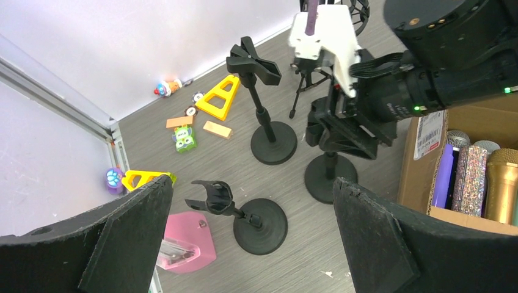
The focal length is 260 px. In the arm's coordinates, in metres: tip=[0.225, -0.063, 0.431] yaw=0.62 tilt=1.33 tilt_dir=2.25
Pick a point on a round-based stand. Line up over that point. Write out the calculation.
Round-based stand: at (259, 240)
Going straight down, the gripper lands at: (304, 247)
Offset right in the picture ≈ -0.086 m
Offset up in the picture ≈ 0.012 m
Picture right, in the arm's axes = (cos(yaw), sin(yaw)) = (cos(0.62), sin(0.62)) = (0.814, 0.581)
Picture up, in the arm's axes = (-sin(yaw), cos(yaw)) = (-0.581, 0.814)
Move = offset right × picture right + offset up × picture up = -0.086 × (0.814, 0.581) + 0.012 × (-0.581, 0.814) = (-0.077, -0.040) m
Goal = tip + move = (0.225, -0.063) + (-0.077, -0.040) = (0.148, -0.103) m
Length of the move = √((-0.077)² + (-0.040)²) = 0.087 m
Lined up already (within 0.02 m)? 0.087 ≥ 0.02, so no
